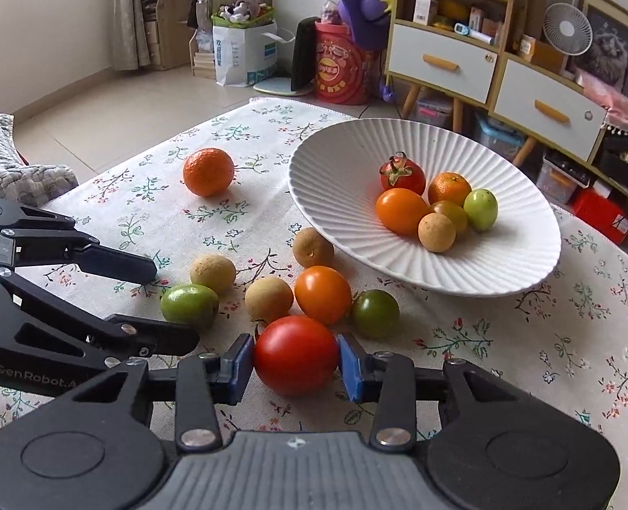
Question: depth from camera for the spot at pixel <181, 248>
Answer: Approx. 22.4 cm.

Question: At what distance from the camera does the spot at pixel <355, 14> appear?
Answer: Approx. 96.1 cm.

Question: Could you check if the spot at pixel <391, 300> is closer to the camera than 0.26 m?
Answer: Yep.

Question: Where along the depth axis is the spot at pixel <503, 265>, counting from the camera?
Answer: Approx. 18.8 cm.

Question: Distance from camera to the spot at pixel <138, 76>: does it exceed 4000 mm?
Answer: Nope.

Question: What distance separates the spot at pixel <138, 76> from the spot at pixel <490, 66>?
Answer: Approx. 194.7 cm.

